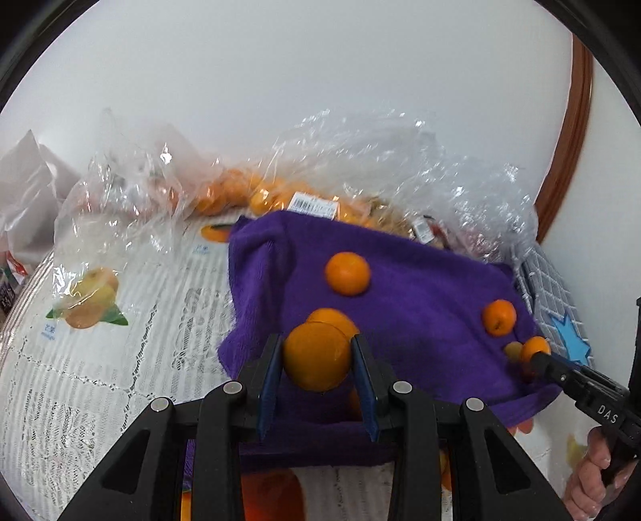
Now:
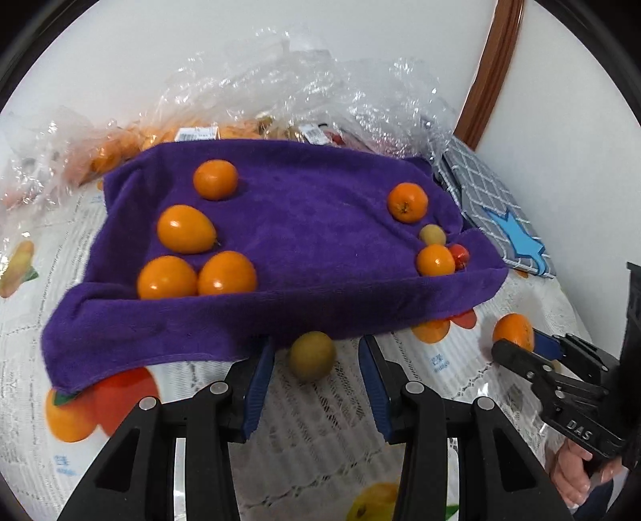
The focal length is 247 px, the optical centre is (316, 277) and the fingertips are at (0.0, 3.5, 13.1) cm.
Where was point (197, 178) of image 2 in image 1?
[330, 270]
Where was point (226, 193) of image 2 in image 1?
[357, 291]
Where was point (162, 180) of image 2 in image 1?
[289, 258]
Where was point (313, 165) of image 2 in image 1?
[422, 265]
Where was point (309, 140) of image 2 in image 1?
[419, 237]
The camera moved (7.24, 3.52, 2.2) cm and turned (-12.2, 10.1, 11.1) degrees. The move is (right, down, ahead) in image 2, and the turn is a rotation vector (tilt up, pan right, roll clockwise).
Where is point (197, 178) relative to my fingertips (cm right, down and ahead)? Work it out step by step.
In image 1: (330, 270)
Lens distortion: too large to triangulate
Estimated depth ≈ 18.1 cm
Right of the camera ≈ -10.2 cm
Down from the camera ≈ -8.4 cm
Offset = (right, down, depth) - fingertips = (-10.2, -8.4, 18.1) - (0.0, 3.5, 13.1) = (-10.2, -11.9, 5.0) cm
Between the fingers? no
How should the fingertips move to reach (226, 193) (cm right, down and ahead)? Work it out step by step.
In image 1: (357, 291)
Lens distortion: too large to triangulate
Estimated depth ≈ 19.4 cm
Right of the camera ≈ -7.8 cm
Down from the camera ≈ -7.2 cm
Offset = (right, down, depth) - fingertips = (-7.8, -7.2, 19.4) - (0.0, 3.5, 13.1) = (-7.8, -10.7, 6.3) cm
Between the fingers? no
